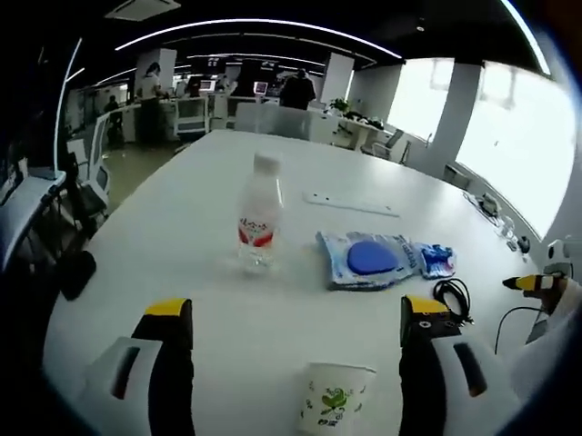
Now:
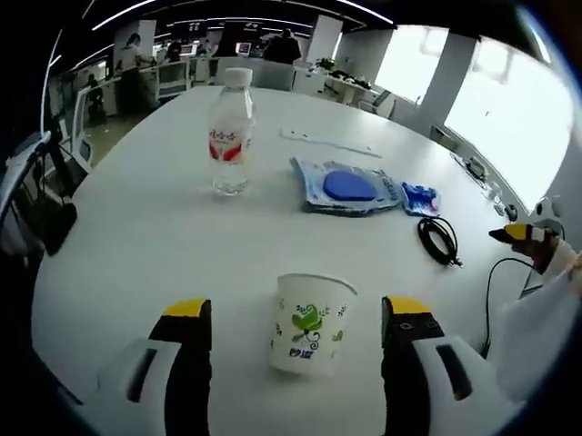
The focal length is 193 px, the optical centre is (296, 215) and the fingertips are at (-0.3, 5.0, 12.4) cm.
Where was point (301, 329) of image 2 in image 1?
[329, 406]
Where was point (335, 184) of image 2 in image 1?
[358, 258]
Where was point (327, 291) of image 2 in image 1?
[352, 376]
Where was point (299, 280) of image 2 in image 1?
[329, 369]
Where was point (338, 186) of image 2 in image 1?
[361, 260]
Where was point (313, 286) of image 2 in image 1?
[340, 374]
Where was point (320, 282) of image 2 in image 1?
[347, 370]
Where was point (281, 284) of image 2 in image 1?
[311, 369]
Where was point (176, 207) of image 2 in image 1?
[203, 279]
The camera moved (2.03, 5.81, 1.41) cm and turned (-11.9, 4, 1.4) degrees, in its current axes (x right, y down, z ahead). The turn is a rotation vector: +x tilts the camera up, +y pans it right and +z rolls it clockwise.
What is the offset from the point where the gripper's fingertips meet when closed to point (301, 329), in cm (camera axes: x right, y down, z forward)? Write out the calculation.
In image 1: (329, 406)
Lens distortion: too large to triangulate
Depth ≈ 12.0 cm
Right of the camera ≈ 0.4 cm
Down from the camera ≈ 8.1 cm
From the fingertips = (right, down, depth) - fingertips = (0.4, 8.1, 12.0) - (-0.3, 5.0, 12.4) = (0.7, 3.1, -0.4) cm
If I closed now, would that point be between the fingertips? no
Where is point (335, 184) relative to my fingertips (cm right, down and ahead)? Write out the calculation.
In image 1: (358, 258)
Lens distortion: too large to triangulate
Depth ≈ 32.1 cm
Right of the camera = (x - centre x) · depth / focal length = (335 - 296) · 32.1 / 193 = 6.5 cm
Down from the camera = (y - centre y) · depth / focal length = (184 - 215) · 32.1 / 193 = -5.2 cm
From the fingertips = (right, down, depth) - fingertips = (6.5, -5.2, 32.1) - (-0.3, 5.0, 12.4) = (6.8, -10.2, 19.7) cm
If I closed now, would that point be between the fingertips? no
